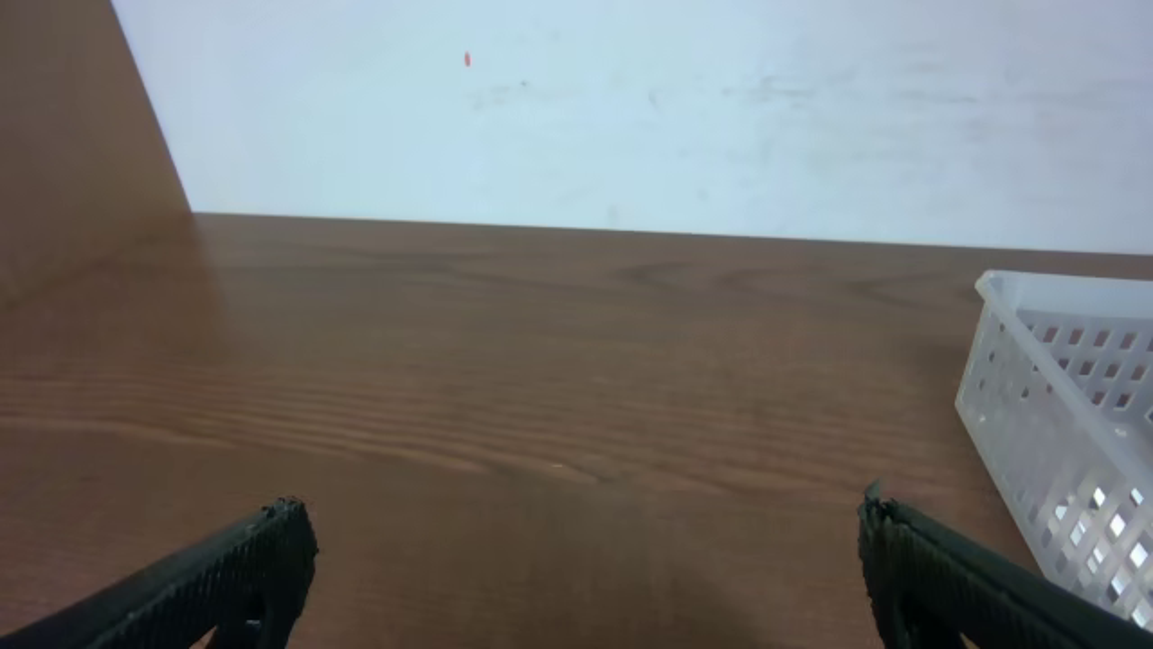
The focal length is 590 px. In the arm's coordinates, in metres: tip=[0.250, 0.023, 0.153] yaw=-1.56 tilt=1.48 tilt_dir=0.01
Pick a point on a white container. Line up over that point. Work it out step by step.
White container: at (1054, 397)
Going straight down, the gripper lands: below the picture
Error right in the picture ≈ 0.216 m
Error up in the picture ≈ 0.144 m
Picture right, in the arm's axes = (cos(yaw), sin(yaw)) = (cos(-1.56), sin(-1.56)) = (0.011, -1.000)
Picture up, in the arm's axes = (-sin(yaw), cos(yaw)) = (1.000, 0.011)
Move = error right × picture right + error up × picture up = 0.216 × (0.011, -1.000) + 0.144 × (1.000, 0.011) = (0.146, -0.214) m
Goal = tip + move = (0.250, 0.023) + (0.146, -0.214) = (0.396, -0.191) m
Length of the move = √(0.146² + (-0.214)²) = 0.259 m
Lined up before the move (within 0.02 m)? 0.259 ≥ 0.02, so no
